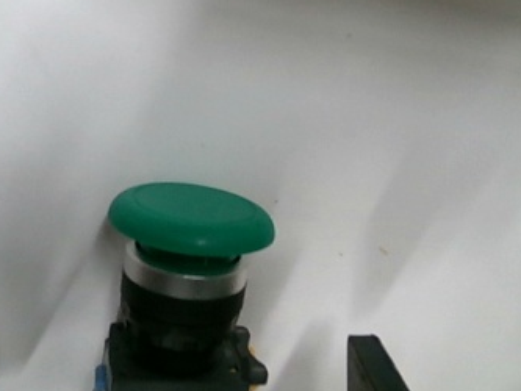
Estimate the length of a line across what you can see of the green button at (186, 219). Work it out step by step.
Real span ≈ 3.8 cm
Endpoints: (108, 211), (274, 230)
Span in the image = sqrt((274 - 108)^2 + (230 - 211)^2) = 167 px
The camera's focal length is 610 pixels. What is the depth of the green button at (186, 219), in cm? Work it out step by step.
Depth = focal length * real span / span in the image = 610 * 3.8 / 167 = 13.9 cm
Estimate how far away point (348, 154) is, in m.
0.166
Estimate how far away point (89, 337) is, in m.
0.158
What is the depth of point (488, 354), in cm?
18.3
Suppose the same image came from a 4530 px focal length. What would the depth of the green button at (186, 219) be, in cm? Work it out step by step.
Depth = focal length * real span / span in the image = 4530 * 3.8 / 167 = 103.1 cm
